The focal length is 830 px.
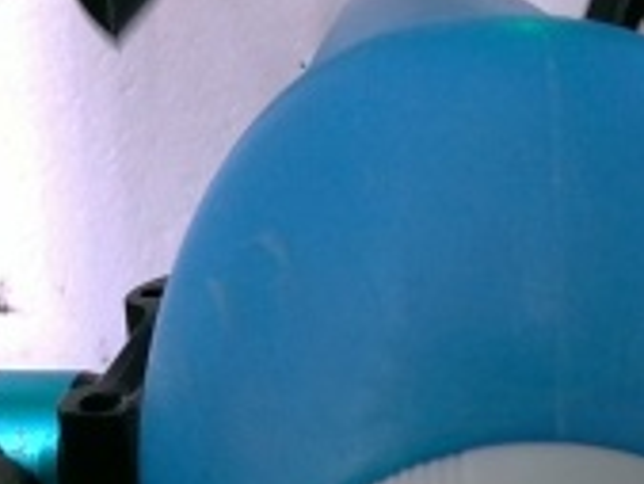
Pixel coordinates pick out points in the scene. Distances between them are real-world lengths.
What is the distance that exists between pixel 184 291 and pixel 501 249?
0.107 ft

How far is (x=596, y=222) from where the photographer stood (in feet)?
0.249

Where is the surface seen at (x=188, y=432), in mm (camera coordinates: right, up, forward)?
(-13, -19, 82)

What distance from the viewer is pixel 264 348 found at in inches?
3.12

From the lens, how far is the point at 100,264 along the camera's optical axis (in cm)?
30.9

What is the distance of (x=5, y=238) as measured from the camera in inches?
12.18

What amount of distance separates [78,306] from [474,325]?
0.264m

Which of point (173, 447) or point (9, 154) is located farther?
point (9, 154)

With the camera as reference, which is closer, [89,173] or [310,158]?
[310,158]

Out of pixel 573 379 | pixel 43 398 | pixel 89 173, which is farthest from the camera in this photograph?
pixel 89 173

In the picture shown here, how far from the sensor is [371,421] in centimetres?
7.3

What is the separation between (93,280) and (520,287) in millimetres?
258

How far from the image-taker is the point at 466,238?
76 mm

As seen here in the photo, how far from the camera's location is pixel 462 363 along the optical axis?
7.3 cm

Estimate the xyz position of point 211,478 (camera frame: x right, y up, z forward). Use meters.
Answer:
(-0.011, -0.023, 0.080)

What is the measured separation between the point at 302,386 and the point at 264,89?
22.0 centimetres

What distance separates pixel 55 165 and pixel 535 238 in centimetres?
25.3

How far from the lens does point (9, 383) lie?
0.105 meters

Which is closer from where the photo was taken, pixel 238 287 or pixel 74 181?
pixel 238 287

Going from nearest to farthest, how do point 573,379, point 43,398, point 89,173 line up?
point 573,379 < point 43,398 < point 89,173

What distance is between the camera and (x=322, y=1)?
0.277 metres

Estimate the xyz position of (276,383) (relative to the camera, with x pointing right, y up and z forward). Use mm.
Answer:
(-4, -13, 78)
